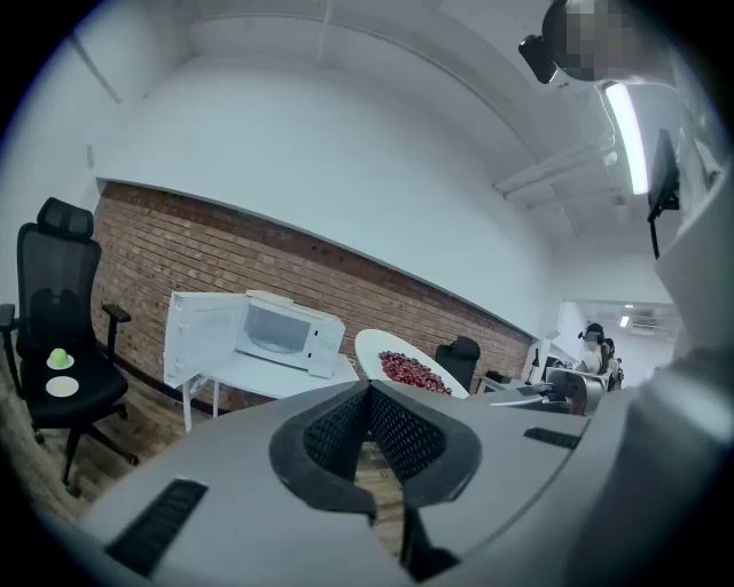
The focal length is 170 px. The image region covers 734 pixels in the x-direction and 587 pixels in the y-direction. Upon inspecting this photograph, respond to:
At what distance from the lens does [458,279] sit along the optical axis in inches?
50.90

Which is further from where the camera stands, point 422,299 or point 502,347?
point 502,347

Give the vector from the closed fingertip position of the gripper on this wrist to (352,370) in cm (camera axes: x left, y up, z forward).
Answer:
(8.6, -36.7, 79.6)

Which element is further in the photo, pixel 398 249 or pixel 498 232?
pixel 498 232

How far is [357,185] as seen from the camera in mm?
1021

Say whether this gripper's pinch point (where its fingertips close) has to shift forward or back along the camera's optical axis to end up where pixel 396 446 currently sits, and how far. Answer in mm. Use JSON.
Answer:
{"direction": "back", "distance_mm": 36}

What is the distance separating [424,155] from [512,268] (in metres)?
1.454

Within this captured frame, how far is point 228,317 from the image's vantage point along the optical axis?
536mm

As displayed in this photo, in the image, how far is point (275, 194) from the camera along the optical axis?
0.876 metres

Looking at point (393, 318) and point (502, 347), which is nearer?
point (393, 318)

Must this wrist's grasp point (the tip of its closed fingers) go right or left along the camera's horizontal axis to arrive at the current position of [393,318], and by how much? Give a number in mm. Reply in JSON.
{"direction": "right", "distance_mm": 195}

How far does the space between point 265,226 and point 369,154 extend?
2.881ft

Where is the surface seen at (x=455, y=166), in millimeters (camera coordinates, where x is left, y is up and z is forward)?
(-818, 1179, 1280)

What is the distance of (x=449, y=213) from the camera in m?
1.254

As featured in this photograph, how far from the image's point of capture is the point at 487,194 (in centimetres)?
142.1

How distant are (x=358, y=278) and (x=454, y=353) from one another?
0.896m

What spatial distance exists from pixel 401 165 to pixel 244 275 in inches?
53.00

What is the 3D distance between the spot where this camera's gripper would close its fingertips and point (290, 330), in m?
0.929

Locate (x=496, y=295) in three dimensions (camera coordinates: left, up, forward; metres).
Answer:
(-1.256, -0.005, 1.462)

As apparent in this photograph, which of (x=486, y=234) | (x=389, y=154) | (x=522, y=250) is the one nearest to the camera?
(x=389, y=154)

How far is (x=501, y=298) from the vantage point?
1497 mm

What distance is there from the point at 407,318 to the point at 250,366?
3.522 ft

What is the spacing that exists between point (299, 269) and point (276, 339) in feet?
1.506

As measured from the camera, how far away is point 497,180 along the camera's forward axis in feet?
4.854

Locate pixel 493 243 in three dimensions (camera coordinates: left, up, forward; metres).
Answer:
(-1.239, 0.500, 1.440)

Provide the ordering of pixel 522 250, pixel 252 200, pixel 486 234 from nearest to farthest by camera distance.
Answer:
pixel 252 200 → pixel 486 234 → pixel 522 250

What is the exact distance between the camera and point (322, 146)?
0.936 metres
